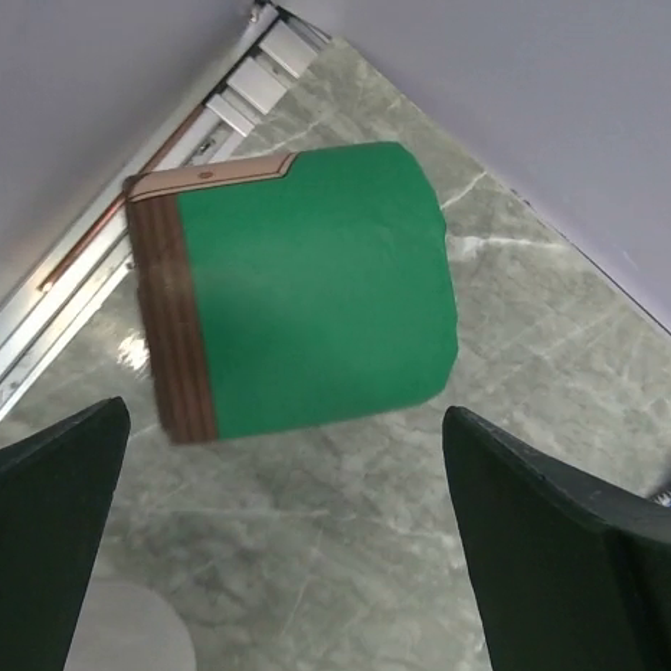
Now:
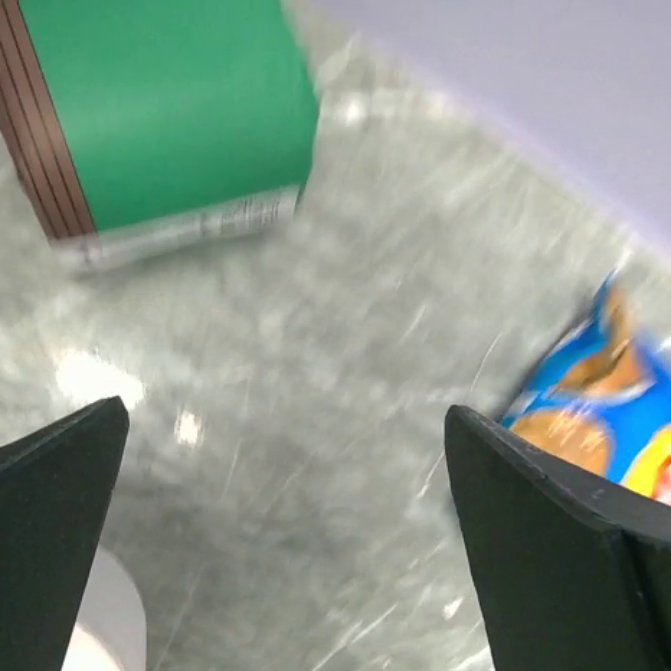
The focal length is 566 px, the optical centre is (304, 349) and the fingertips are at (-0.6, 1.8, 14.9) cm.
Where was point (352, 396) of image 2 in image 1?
[423, 544]
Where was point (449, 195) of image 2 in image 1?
[556, 340]
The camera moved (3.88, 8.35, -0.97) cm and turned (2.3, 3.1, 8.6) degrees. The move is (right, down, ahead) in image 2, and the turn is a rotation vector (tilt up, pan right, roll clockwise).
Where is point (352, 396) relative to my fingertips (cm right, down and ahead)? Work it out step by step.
Same point in image 1: (423, 544)
Lens distortion: small
With the camera's turn undone = (423, 544) rotated by (-2.3, -3.1, -8.6) degrees = (422, 549)
Shift in y = 549 - 396 = 153 px
Pixels from centre = 549 - 349 = 200 px
Depth = (focal length · move down - pixels from centre · move ahead) / shift = (566 · 8.35 - 200 · (-0.97)) / 153 = (4726.1 - (-194)) / 153 = 4920.1 / 153 = 32.2 cm
Right of the camera = (x - centre x) · depth / focal length = (352 - 304) · 32.2 / 566 = 2.7 cm
Down from the camera = (y - centre y) · depth / focal length = (396 - 349) · 32.2 / 566 = 2.7 cm
Offset = (right, down, depth) - fingertips = (2.7, 2.7, 32.2) - (-0.6, 1.8, 14.9) = (3.3, 0.9, 17.3) cm
Between the fingers? no
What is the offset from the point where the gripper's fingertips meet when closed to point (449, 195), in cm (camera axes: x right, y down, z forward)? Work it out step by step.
Same point in image 1: (556, 340)
Lens distortion: small
With the camera's turn undone = (556, 340) rotated by (-2.3, -3.1, -8.6) degrees = (518, 328)
Shift in y = 328 - 195 = 133 px
Pixels from centre = 328 - 349 = -21 px
Depth = (focal length · move down - pixels from centre · move ahead) / shift = (566 · 8.35 - (-21) · (-0.97)) / 133 = (4726.1 - 20.37) / 133 = 4705.73 / 133 = 35.4 cm
Right of the camera = (x - centre x) · depth / focal length = (449 - 304) · 35.4 / 566 = 9.1 cm
Down from the camera = (y - centre y) · depth / focal length = (195 - 349) · 35.4 / 566 = -9.6 cm
Offset = (right, down, depth) - fingertips = (9.1, -9.6, 35.4) - (-0.6, 1.8, 14.9) = (9.7, -11.4, 20.5) cm
Between the fingers? no
